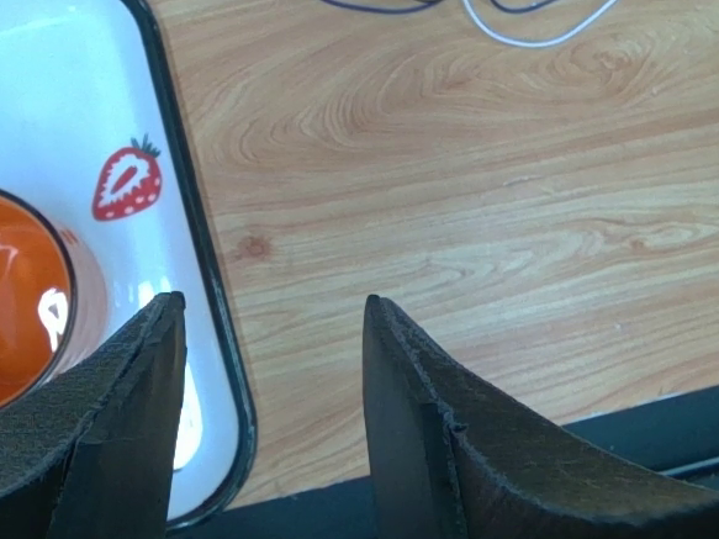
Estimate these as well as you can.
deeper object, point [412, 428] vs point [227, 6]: Point [227, 6]
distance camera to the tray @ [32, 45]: 363 mm
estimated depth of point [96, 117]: 367 mm
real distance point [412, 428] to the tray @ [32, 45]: 339 mm
